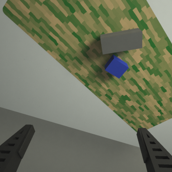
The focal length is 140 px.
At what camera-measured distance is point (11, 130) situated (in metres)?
1.644

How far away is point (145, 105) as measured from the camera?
0.500 meters

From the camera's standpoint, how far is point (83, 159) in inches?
75.65

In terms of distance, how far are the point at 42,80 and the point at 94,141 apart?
55.68 inches

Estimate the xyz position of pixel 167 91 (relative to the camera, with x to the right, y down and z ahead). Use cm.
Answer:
(28.6, 2.1, 45.8)

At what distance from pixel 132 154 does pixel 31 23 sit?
6.349ft

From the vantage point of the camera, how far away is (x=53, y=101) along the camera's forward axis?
0.522 metres

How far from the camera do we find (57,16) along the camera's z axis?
35.4 cm

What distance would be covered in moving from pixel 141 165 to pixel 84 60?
6.941 ft

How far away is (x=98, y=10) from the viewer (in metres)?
0.338

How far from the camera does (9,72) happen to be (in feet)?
1.523

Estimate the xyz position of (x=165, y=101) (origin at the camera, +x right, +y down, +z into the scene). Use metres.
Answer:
(0.294, 0.057, 0.482)

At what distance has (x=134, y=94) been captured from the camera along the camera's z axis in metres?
0.475

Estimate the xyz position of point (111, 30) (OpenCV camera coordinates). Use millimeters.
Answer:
(71, -151, 361)

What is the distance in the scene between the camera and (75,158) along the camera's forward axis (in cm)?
192.9
